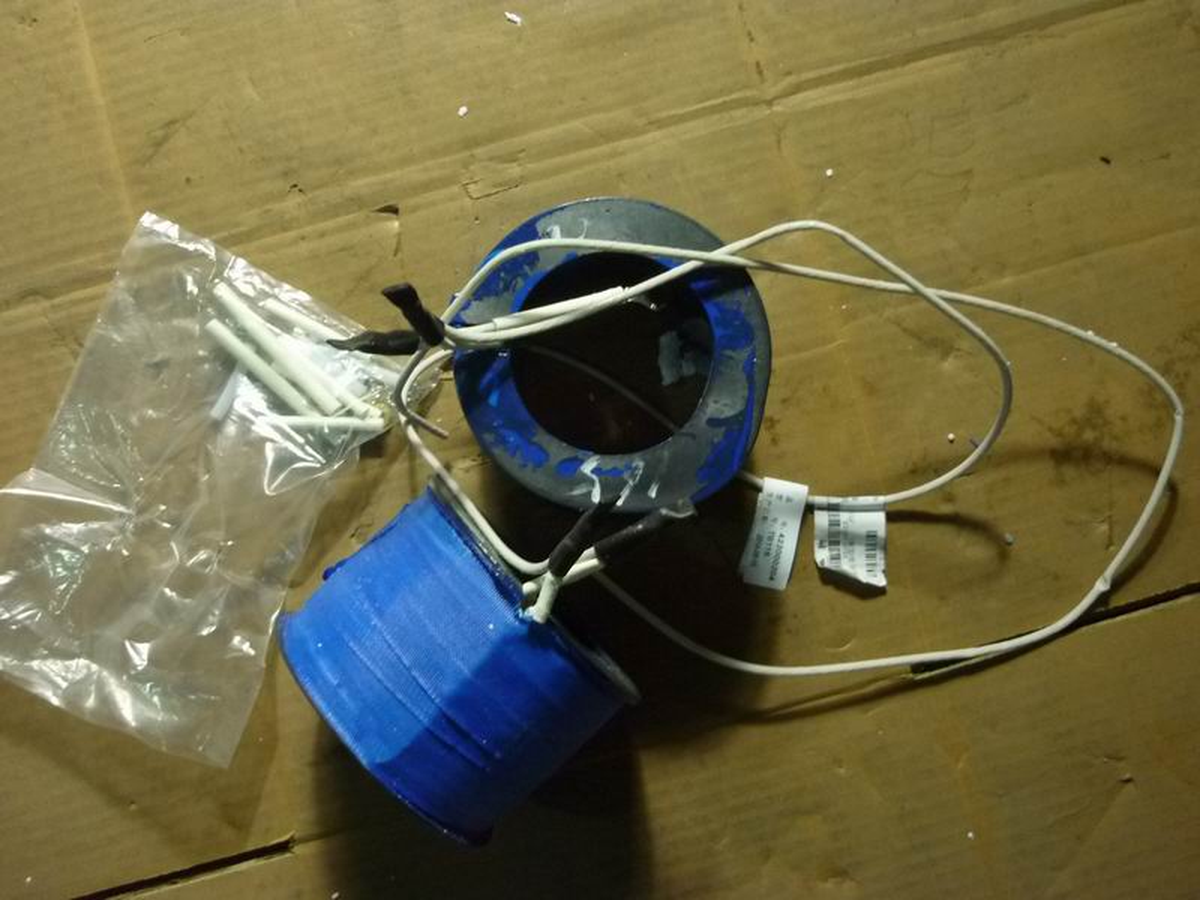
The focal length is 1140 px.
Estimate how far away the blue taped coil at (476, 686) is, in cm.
37.8
